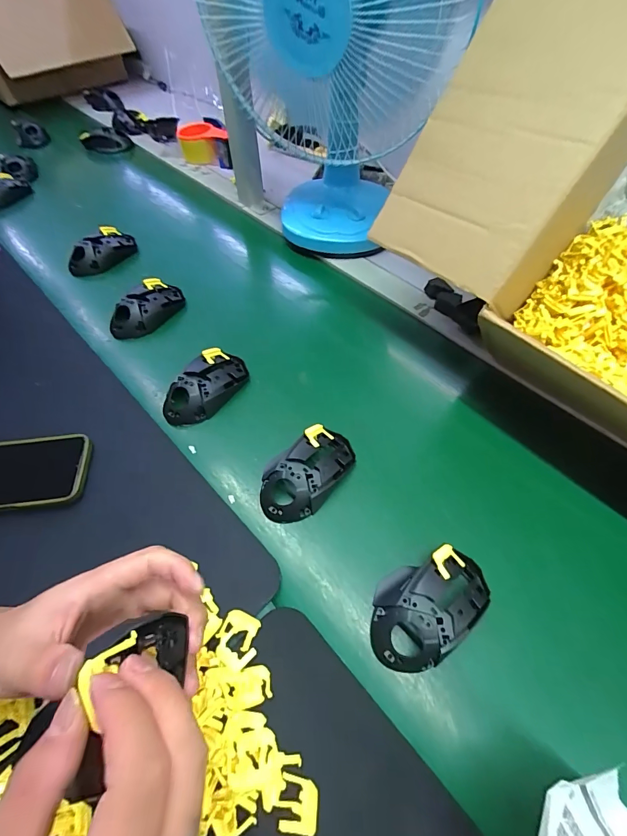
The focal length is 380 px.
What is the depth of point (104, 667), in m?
0.160
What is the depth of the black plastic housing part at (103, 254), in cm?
61.9
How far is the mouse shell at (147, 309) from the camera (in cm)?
54.5
